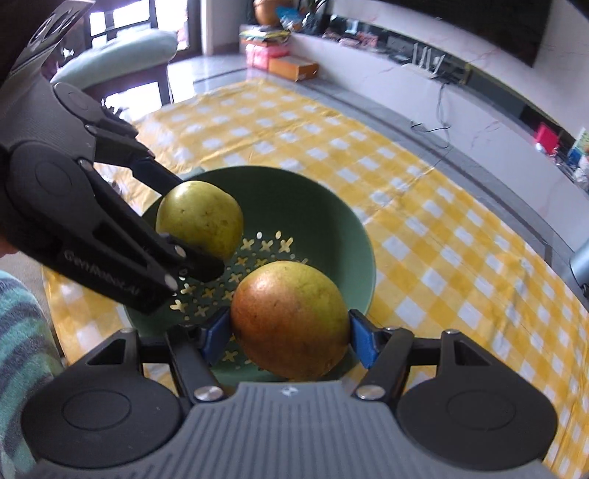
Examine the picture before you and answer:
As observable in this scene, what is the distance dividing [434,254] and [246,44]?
221.9cm

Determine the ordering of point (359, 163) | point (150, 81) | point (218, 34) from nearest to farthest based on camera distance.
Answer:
point (359, 163), point (150, 81), point (218, 34)

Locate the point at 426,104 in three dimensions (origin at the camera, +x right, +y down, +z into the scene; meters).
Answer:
(0.780, -0.822, 1.288)

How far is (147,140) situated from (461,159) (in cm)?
147.8

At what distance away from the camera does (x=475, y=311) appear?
269 mm

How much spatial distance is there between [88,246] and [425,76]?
1.71 m

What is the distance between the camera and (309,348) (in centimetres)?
11.3

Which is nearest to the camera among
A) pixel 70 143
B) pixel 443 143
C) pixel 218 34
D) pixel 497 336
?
pixel 70 143

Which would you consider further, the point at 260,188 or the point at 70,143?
the point at 260,188

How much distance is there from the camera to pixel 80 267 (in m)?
0.08

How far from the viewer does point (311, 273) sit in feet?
0.42

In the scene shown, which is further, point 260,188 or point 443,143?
point 443,143

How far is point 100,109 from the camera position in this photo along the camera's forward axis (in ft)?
0.44

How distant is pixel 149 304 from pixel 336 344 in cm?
8.2

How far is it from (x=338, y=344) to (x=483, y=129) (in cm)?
157.7

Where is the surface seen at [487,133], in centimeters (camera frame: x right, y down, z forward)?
(105.7, -61.6, 110.7)

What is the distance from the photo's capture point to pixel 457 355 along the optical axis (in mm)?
75

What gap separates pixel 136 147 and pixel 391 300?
267mm

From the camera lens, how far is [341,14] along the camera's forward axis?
1.47 m

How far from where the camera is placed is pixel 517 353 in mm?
235

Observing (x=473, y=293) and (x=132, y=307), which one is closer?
(x=132, y=307)

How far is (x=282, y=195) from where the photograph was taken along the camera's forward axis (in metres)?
0.27

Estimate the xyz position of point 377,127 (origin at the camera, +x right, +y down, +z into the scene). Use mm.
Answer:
(458, -634, 1309)
